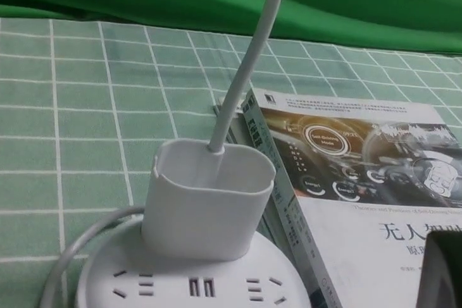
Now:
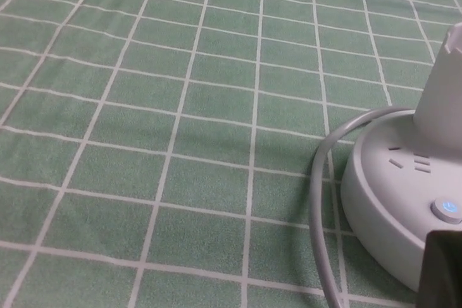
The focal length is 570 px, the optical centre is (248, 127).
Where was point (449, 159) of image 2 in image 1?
[173, 272]
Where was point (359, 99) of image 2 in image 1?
[98, 198]
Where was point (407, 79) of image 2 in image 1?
[149, 162]
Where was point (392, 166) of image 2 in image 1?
[116, 297]
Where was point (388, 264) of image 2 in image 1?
out of view
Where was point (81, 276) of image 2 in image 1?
out of view
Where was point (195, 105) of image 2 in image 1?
out of view
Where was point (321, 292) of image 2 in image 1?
out of view
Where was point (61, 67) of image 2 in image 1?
out of view
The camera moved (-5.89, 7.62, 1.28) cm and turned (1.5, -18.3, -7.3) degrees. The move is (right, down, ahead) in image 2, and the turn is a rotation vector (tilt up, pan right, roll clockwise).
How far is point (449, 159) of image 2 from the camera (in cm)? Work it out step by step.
Match in image 1: (173, 272)
Lens distortion: small
Corrected for the turn = (173, 272) rotated by (-1.5, 18.3, 7.3) degrees = (337, 290)
Disparity in y = 290 − 159 = 131 px
Pixels from centre = 290 − 127 = 163 px
Depth = (focal length × move down − pixels from centre × move ahead) / disparity = (570 × 7.62 − 163 × 1.28) / 131 = (4343.4 − 208.64) / 131 = 4134.76 / 131 = 31.6 cm
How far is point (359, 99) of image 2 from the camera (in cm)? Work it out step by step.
Match in image 1: (98, 198)
Lens distortion: small
Corrected for the turn = (98, 198) rotated by (-1.5, 18.3, 7.3) degrees = (274, 203)
Disparity in y = 203 − 99 = 104 px
Pixels from centre = 203 − 127 = 76 px
Depth = (focal length × move down − pixels from centre × move ahead) / disparity = (570 × 7.62 − 76 × 1.28) / 104 = (4343.4 − 97.28) / 104 = 4246.12 / 104 = 40.8 cm
